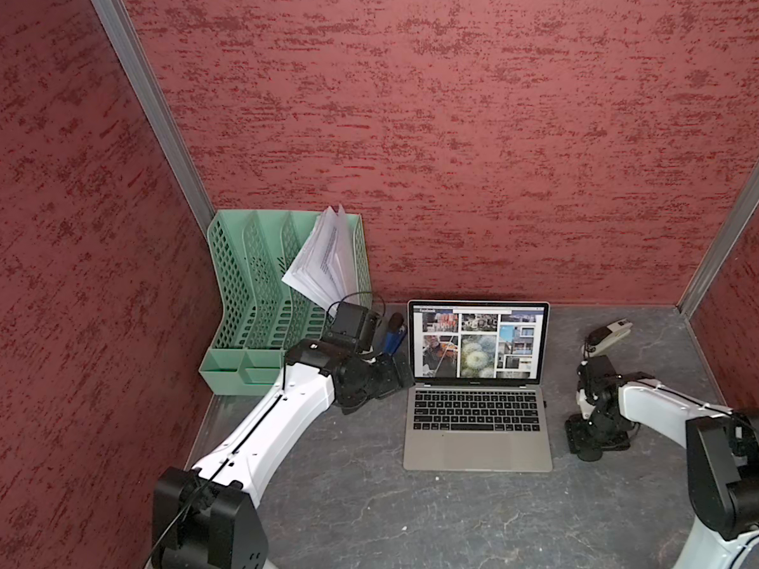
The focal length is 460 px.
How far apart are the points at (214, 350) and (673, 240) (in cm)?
110.2
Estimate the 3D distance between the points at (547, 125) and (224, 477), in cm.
82.4
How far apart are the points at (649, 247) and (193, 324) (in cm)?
108.1
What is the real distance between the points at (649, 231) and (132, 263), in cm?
108.1
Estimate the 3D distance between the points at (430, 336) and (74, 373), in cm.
61.5
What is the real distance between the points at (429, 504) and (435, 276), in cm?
57.6
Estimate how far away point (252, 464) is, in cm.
46.4
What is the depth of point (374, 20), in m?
0.76
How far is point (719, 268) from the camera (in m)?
1.13
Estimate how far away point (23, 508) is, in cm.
60.9
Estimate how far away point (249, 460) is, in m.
0.47
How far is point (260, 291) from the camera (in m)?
1.10
